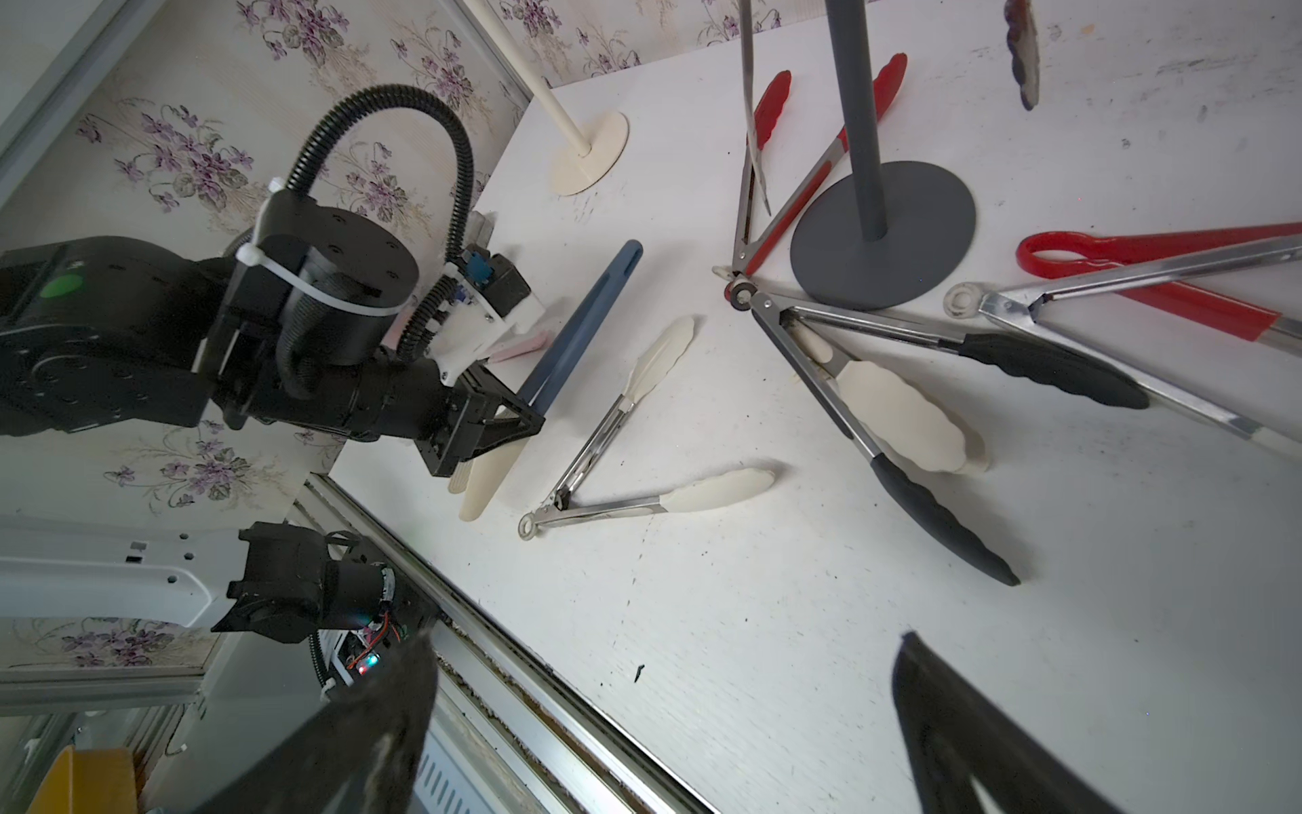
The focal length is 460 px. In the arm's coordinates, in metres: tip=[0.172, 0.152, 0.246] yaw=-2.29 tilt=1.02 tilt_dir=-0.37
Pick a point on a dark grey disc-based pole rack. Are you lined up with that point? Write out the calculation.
Dark grey disc-based pole rack: pixel (883, 233)
Where the gripper would land if it went straight down: (847, 660)
Gap right in the picture: about 0.080 m
Gap up in the picture: about 0.292 m
Picture right, in the arm's axes = (cos(yaw), sin(yaw)) = (cos(-2.29), sin(-2.29)) = (-0.659, -0.752)
Picture up, in the arm's axes = (-sin(yaw), cos(yaw)) = (0.752, -0.659)
Move = gap right * picture right + gap up * picture up = 0.080 * (-0.659, -0.752) + 0.292 * (0.752, -0.659) = (0.167, -0.253) m
New position = tip + move = (0.172, 0.152) + (0.167, -0.253) = (0.339, -0.101) m
Distance to move = sqrt(0.167^2 + (-0.253)^2) = 0.303 m
Lined up (within 0.02 m)? 0.303 >= 0.02, so no
